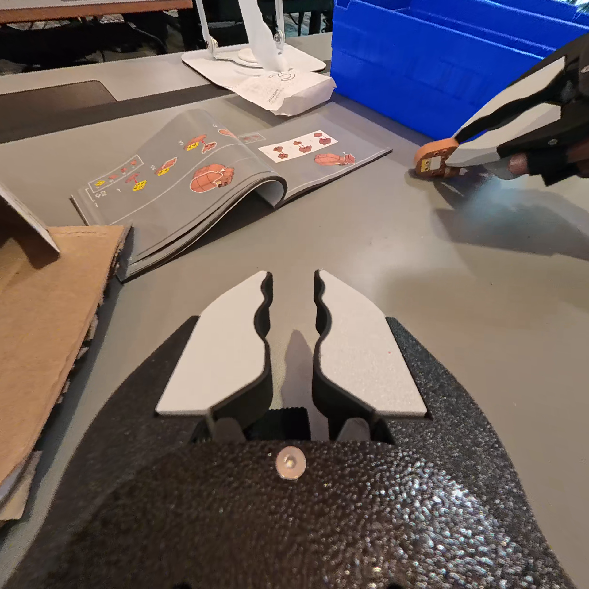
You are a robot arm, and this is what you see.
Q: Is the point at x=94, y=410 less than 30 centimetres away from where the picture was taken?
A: Yes.
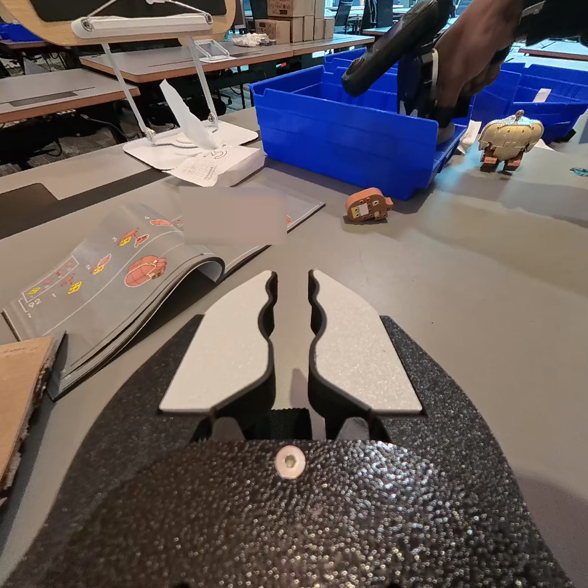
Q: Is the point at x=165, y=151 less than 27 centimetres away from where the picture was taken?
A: No.
